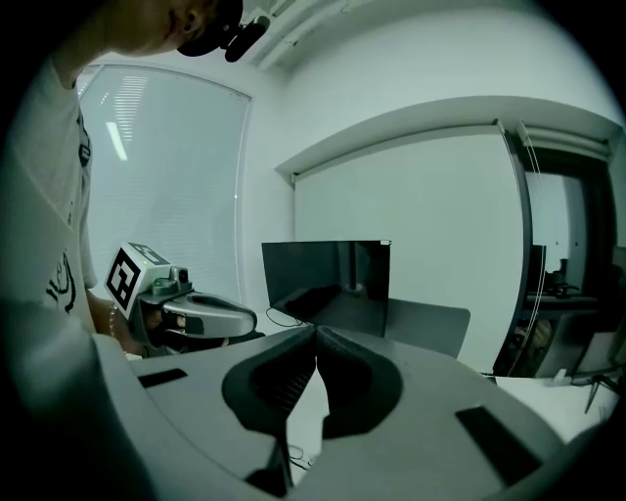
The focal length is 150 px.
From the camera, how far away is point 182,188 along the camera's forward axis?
0.64 meters

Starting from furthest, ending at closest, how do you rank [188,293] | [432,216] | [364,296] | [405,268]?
1. [405,268]
2. [432,216]
3. [364,296]
4. [188,293]

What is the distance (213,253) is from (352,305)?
0.83m

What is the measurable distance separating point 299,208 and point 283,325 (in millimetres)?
814

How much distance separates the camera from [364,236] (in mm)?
774

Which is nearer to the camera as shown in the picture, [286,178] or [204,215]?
[204,215]

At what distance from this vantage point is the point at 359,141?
2.301 feet

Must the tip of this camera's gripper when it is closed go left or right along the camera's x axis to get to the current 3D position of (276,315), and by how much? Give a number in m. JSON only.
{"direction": "left", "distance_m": 0.246}

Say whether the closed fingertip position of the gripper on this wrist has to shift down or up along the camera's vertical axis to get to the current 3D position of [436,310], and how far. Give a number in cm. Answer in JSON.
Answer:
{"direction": "down", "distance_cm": 13.3}

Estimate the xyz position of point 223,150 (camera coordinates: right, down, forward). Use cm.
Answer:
(-60.9, -68.2, 77.5)

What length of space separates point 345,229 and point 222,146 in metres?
0.98

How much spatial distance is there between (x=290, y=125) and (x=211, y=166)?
641 millimetres

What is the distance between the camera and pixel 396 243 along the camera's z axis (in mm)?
663

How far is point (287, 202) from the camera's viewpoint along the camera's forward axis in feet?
3.73

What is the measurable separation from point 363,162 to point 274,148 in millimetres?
737

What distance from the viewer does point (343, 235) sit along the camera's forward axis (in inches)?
33.85

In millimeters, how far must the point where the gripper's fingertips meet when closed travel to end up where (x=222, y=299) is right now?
146

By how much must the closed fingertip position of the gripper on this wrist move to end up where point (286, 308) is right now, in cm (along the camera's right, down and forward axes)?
(-14.7, 23.9, 63.5)

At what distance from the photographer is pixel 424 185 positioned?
55.4 cm

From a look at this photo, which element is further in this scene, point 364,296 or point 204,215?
point 204,215

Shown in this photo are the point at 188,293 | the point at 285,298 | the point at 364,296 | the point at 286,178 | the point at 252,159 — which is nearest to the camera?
the point at 188,293

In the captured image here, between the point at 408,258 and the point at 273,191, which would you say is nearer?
the point at 408,258

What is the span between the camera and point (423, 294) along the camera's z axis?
58.6 centimetres

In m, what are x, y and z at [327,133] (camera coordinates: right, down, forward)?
(0.066, -0.670, 0.699)

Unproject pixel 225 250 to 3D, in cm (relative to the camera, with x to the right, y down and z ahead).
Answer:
(-57.1, -1.2, 85.8)

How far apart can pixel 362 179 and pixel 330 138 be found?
297mm

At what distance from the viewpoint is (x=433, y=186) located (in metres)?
0.53
